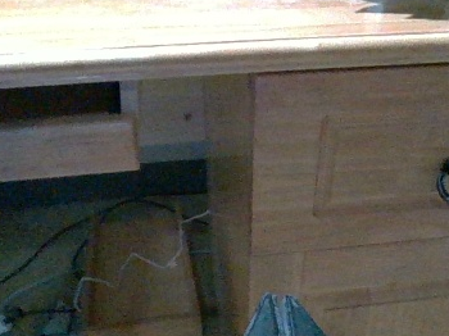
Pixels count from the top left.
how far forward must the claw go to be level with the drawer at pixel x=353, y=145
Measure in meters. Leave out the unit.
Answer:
0.370
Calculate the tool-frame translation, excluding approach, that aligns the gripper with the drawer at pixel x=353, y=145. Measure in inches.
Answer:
right 4.1 / down 5.1
